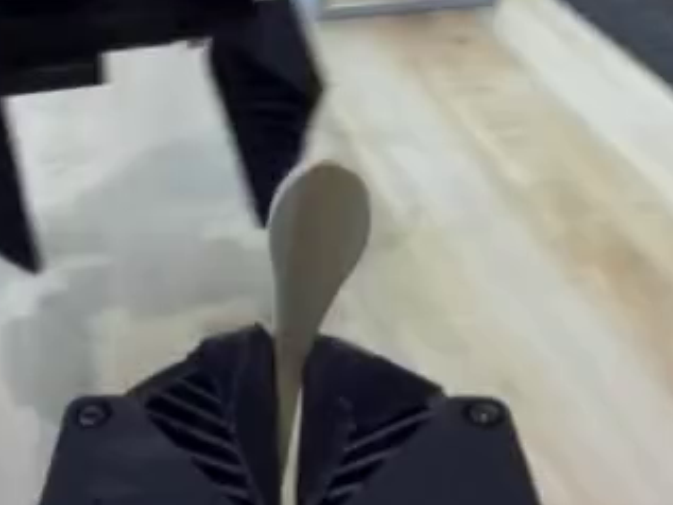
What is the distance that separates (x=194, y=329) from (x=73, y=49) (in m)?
0.16

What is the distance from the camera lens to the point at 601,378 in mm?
409

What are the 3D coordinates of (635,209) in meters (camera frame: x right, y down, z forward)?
(0.194, -0.028, 0.524)

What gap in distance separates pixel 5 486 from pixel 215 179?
0.856 feet

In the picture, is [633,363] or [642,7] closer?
[633,363]

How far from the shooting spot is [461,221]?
1.668 ft

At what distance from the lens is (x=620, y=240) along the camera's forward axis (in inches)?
19.58

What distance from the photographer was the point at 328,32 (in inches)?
28.37

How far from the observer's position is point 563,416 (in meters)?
0.39

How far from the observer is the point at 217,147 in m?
0.57

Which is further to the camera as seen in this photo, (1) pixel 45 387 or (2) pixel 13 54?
(1) pixel 45 387

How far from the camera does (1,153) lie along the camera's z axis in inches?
11.90

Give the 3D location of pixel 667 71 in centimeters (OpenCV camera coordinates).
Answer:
(107.4, -58.9, 265.1)

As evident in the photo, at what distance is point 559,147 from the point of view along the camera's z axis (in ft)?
1.91

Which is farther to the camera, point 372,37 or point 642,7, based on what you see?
point 642,7

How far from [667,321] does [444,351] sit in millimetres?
128

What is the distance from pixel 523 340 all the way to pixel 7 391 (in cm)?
27.5

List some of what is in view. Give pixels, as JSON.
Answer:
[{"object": "spoon", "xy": [315, 251]}]
